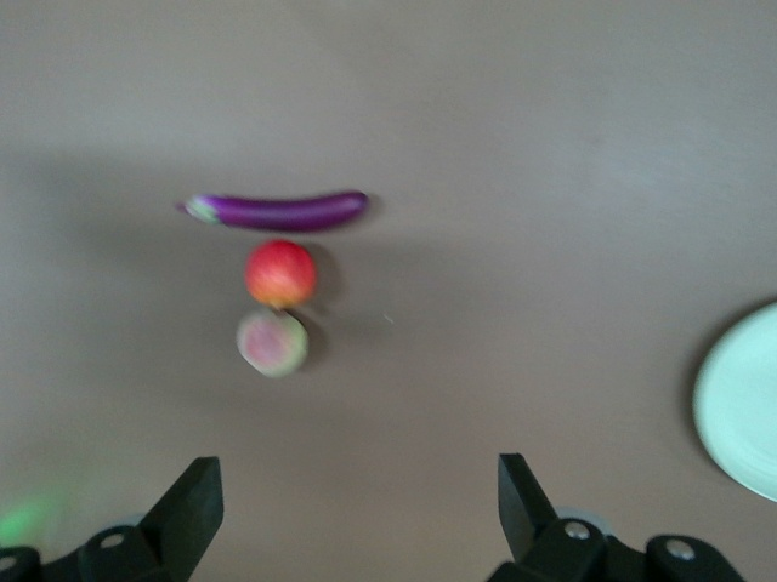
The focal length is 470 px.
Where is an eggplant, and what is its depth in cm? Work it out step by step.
Position in the image: (319, 212)
Endpoints: (272, 198), (273, 230)
Span in the image = sqrt((273 - 272)^2 + (230 - 198)^2) = 32 px
Actual span: about 3.7 cm
Depth = focal length * actual span / span in the image = 470 * 3.7 / 32 = 54.3 cm
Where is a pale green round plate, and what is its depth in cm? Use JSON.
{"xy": [735, 399], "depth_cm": 48.6}
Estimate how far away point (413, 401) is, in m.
0.581
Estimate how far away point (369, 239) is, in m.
0.558
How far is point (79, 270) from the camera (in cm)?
66.1
